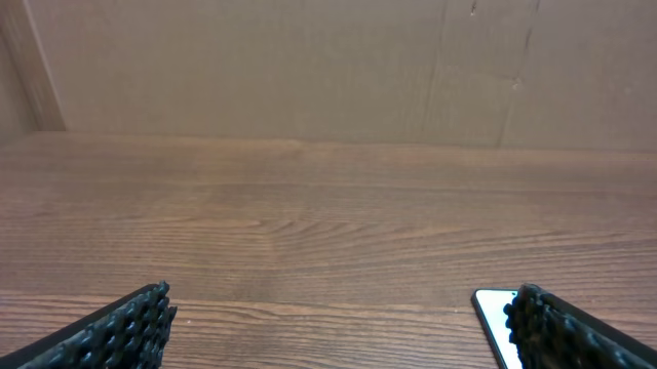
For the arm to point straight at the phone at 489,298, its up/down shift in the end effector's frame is 15.5 centimeters down.
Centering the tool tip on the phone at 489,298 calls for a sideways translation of 14.6 centimeters right.
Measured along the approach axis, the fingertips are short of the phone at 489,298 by 15.6 centimeters.
